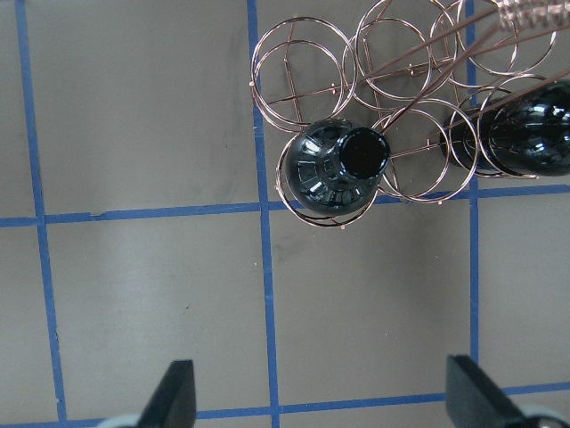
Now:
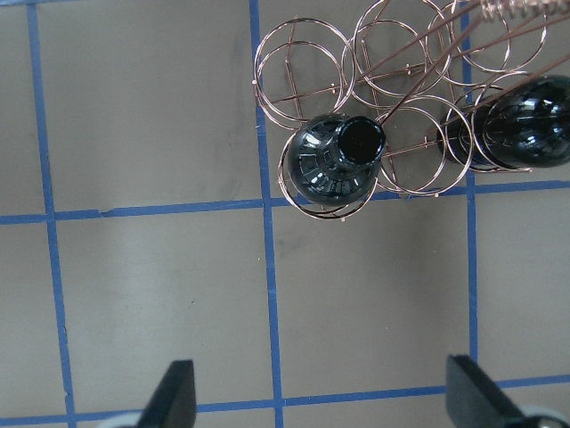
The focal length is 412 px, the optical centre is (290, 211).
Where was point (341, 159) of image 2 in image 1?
[342, 172]
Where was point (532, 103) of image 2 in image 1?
[541, 109]
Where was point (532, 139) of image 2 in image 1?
[540, 146]
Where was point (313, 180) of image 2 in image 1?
[312, 189]
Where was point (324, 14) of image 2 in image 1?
[325, 13]
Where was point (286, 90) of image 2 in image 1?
[284, 90]
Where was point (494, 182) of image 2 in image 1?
[498, 186]
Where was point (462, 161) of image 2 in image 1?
[466, 166]
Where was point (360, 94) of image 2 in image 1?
[361, 95]
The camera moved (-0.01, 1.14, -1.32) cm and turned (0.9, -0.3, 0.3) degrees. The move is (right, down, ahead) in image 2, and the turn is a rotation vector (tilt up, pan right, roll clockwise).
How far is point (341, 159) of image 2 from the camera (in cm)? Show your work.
In image 1: (342, 172)
Lens distortion: small
Without the rotation = (342, 172) rotated by (-0.9, 0.3, -0.3) degrees = (344, 178)
Shift in y = 178 - 159 = 19 px
Pixels from centre = 178 - 211 = -33 px
Depth = (focal length · move down - pixels from centre · move ahead) / shift = (412 · 1.14 - (-33) · (-1.32)) / 19 = (469.68 - 43.56) / 19 = 426.12 / 19 = 22.4 cm
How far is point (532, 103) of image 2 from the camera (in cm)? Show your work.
In image 1: (541, 109)
Lens distortion: small
Without the rotation = (541, 109) rotated by (-0.9, 0.3, -0.3) degrees = (542, 114)
Shift in y = 114 - 103 = 11 px
Pixels from centre = 114 - 211 = -97 px
Depth = (focal length · move down - pixels from centre · move ahead) / shift = (412 · 1.14 - (-97) · (-1.32)) / 11 = (469.68 - 128.04) / 11 = 341.64 / 11 = 31.1 cm
